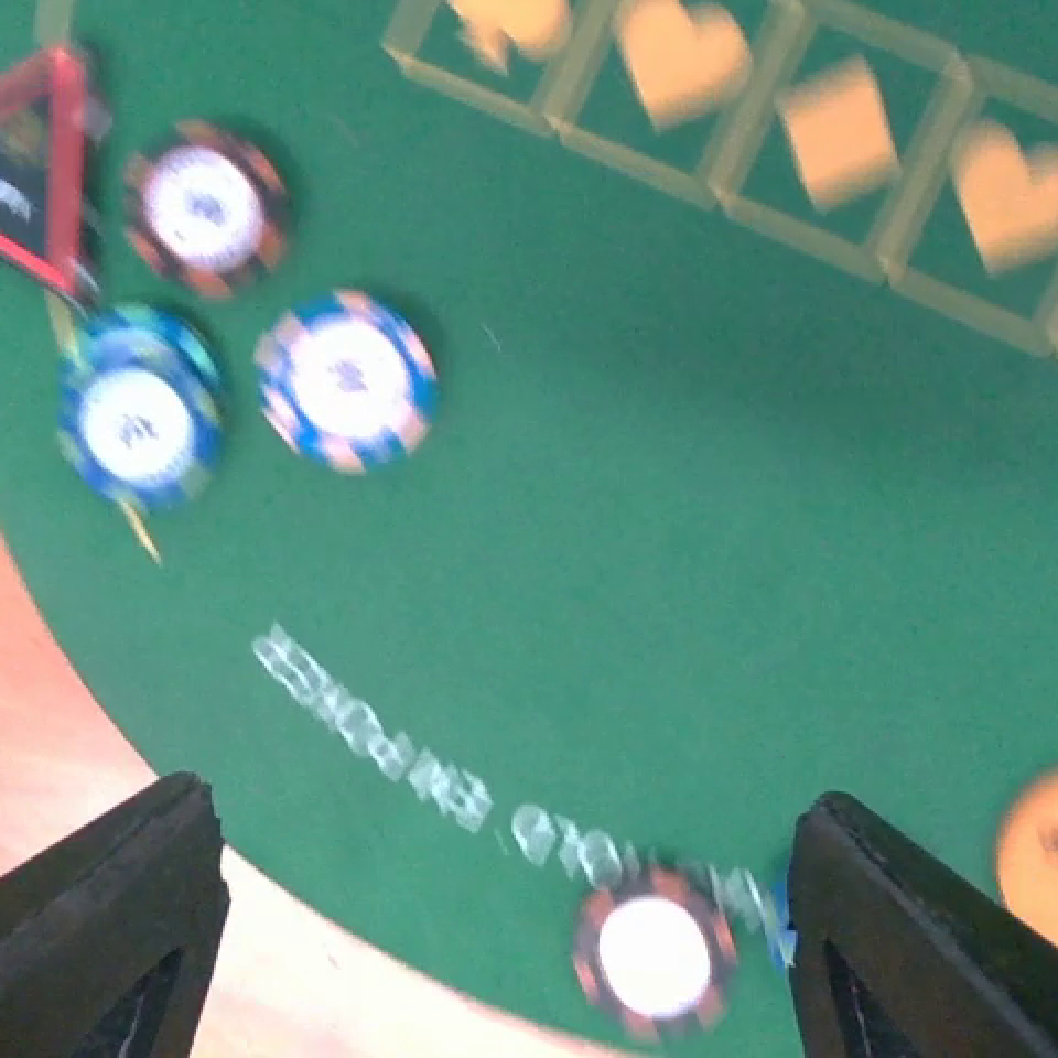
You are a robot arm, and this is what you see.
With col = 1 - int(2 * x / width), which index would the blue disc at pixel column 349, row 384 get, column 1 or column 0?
column 1
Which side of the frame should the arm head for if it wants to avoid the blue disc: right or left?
right
